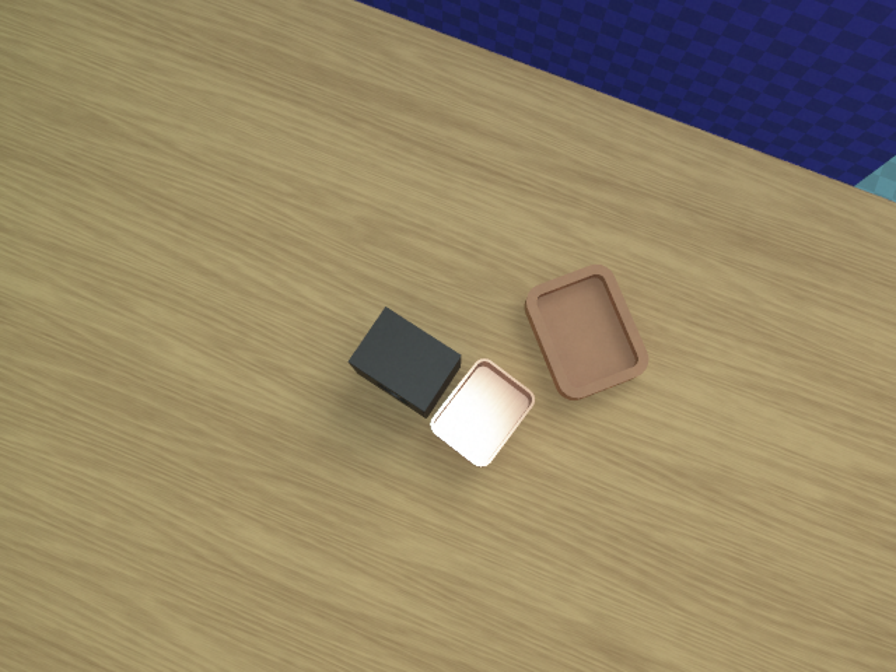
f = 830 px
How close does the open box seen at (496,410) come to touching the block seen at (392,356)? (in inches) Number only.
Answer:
0.2
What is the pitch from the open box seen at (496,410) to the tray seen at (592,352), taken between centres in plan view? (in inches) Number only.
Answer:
3.8
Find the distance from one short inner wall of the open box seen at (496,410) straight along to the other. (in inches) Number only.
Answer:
2.4
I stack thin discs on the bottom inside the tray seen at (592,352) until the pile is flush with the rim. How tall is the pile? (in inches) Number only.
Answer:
0.4
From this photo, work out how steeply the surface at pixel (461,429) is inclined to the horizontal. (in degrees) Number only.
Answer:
0
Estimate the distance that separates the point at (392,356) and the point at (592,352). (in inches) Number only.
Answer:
6.0
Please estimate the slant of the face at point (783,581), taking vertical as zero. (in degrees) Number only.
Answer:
90
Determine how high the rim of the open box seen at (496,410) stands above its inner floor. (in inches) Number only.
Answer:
1.0
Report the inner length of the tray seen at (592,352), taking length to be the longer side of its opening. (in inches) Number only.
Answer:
2.9
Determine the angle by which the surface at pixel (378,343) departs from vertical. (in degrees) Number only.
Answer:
90
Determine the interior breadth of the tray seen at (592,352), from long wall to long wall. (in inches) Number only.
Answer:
2.1
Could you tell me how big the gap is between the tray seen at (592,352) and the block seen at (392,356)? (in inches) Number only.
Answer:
2.4
